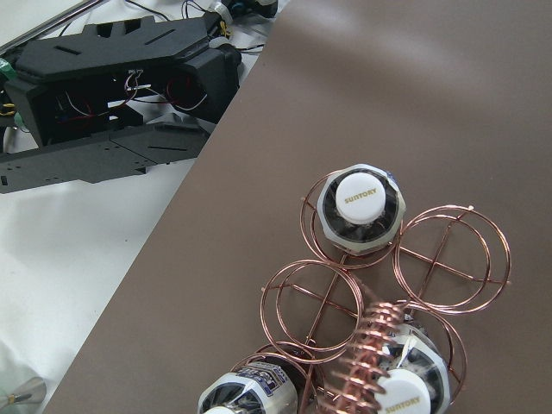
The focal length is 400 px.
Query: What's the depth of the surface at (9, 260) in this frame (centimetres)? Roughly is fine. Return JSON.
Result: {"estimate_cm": 67}
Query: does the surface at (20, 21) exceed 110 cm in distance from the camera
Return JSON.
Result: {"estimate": false}
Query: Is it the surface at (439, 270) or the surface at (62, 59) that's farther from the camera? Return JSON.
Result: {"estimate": "surface at (62, 59)"}
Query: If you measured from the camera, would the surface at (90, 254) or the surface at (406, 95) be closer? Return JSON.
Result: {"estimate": "surface at (406, 95)"}
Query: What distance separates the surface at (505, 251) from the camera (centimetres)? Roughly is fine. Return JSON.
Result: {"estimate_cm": 41}
